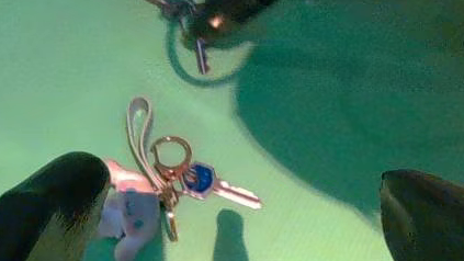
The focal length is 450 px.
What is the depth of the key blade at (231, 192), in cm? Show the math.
Real size: about 2.7 cm
Edges: (214, 186), (261, 204)
Size in pixels = sqrt((261 - 214)^2 + (204 - 186)^2) = 50 px
Distance from the camera = focal length * real size / size in pixels = 450 * 2.7 / 50 = 24.3 cm
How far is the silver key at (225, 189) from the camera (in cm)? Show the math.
Real size: about 4.4 cm
Edges: (183, 175), (260, 201)
Size in pixels = sqrt((260 - 183)^2 + (201 - 175)^2) = 81 px
Distance from the camera = focal length * real size / size in pixels = 450 * 4.4 / 81 = 24.4 cm
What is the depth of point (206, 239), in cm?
23.0
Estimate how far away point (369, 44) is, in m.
0.294
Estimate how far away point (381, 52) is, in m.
0.292
